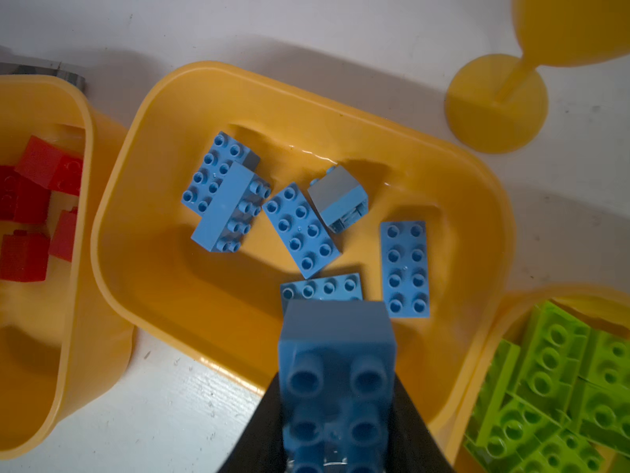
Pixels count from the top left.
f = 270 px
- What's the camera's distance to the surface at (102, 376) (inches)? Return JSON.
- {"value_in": 8.6}
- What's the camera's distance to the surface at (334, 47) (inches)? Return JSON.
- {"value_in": 9.0}
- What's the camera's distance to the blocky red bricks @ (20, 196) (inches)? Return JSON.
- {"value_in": 10.1}
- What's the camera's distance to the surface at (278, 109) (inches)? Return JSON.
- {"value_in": 7.3}
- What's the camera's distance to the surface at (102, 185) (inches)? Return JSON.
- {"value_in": 7.8}
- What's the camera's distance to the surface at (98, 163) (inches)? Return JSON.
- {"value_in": 7.7}
